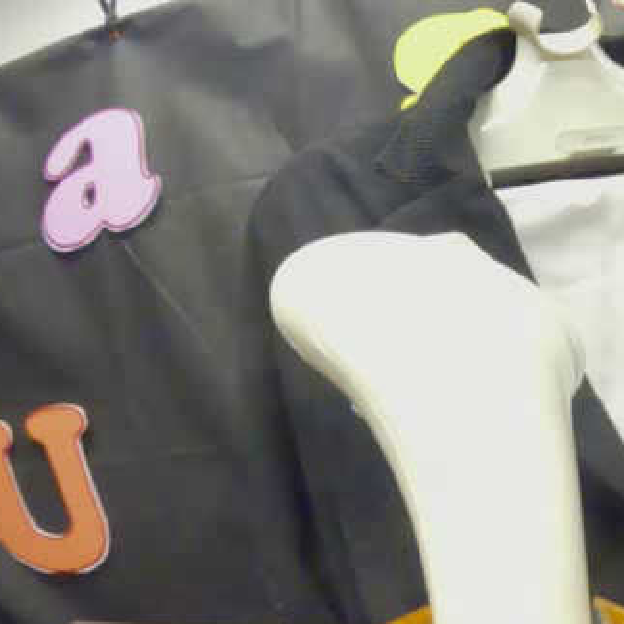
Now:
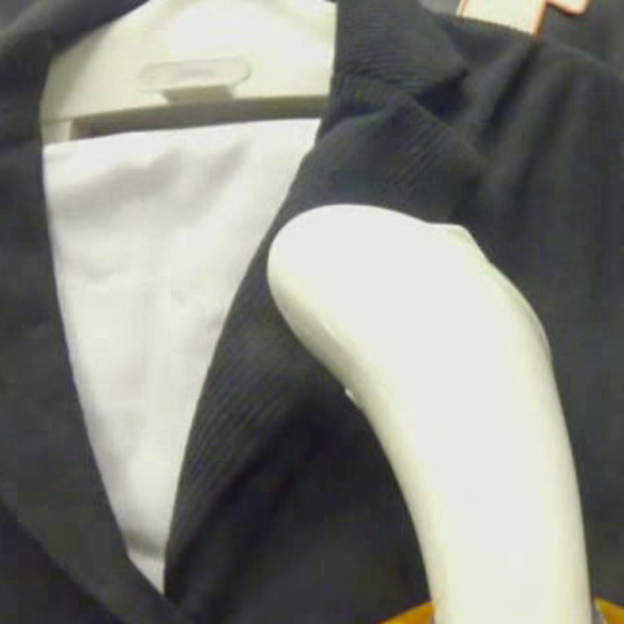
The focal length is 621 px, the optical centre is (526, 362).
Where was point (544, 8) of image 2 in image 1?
out of view
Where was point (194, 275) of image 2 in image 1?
out of view
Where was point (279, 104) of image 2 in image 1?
out of view
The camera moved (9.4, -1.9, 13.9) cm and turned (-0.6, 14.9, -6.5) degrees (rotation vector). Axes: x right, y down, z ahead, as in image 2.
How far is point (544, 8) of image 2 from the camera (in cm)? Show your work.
Same point in image 1: out of view, so can't triangulate
Depth by eye ≈ 71.2 cm
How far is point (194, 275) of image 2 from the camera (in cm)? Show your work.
Same point in image 1: out of view, so can't triangulate
Depth by eye ≈ 17.7 cm
